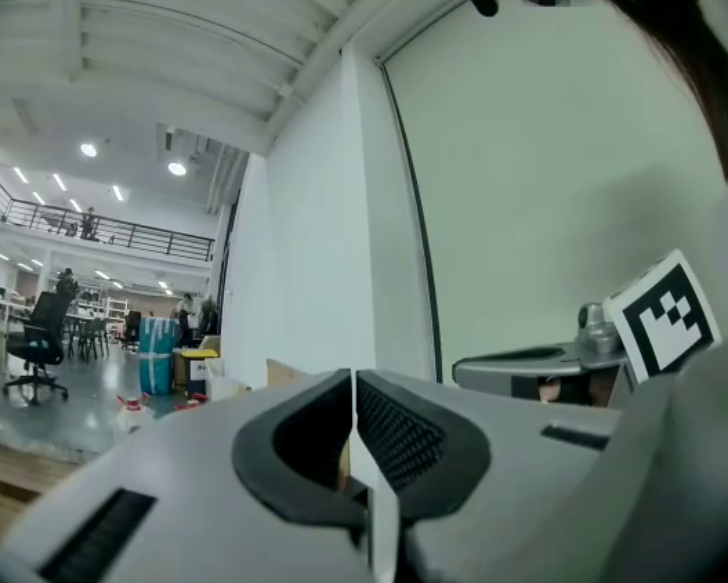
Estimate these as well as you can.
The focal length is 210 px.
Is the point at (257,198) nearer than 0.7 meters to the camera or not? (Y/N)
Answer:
N
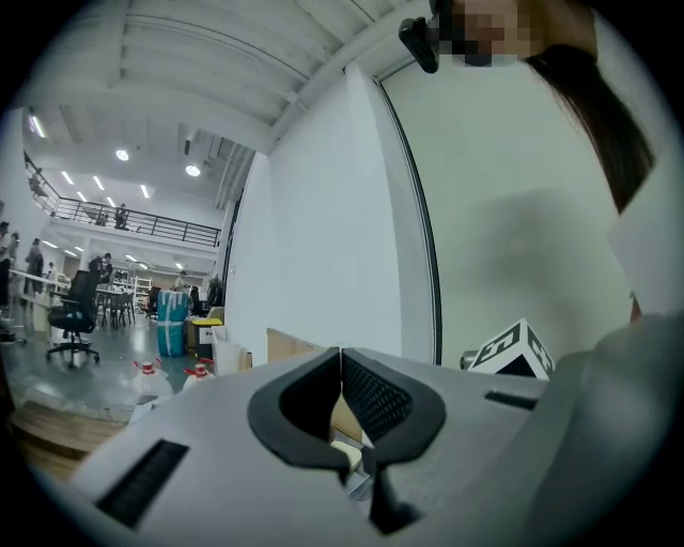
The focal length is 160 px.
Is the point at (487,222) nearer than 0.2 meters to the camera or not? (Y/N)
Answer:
N
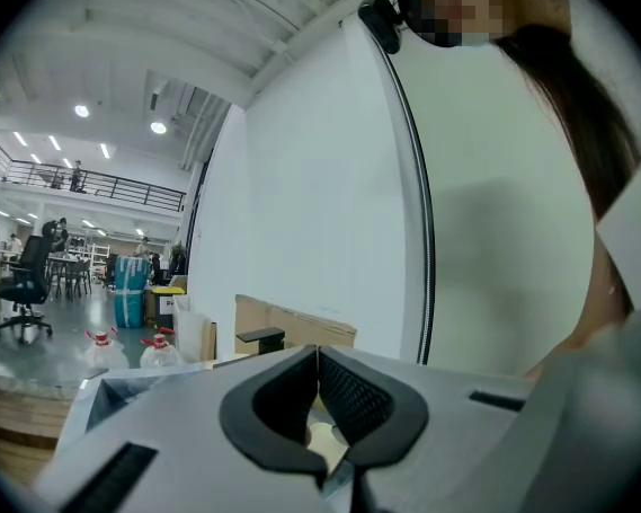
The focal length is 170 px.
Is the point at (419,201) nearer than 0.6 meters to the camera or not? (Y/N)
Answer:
Y
